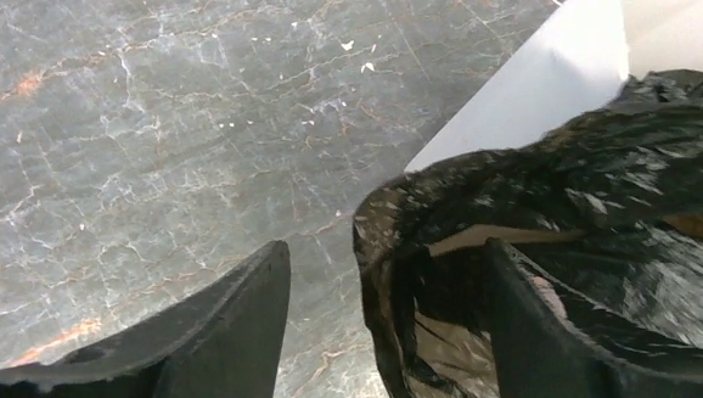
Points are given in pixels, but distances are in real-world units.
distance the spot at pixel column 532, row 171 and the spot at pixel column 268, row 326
~72 mm
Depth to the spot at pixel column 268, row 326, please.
~121 mm
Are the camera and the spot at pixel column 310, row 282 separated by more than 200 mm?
yes
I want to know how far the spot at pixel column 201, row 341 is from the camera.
~83 mm
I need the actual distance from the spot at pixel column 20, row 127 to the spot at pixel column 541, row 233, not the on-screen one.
~360 mm
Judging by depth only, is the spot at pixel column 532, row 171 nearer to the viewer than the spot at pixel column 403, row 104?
yes
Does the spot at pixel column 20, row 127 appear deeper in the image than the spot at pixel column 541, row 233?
yes
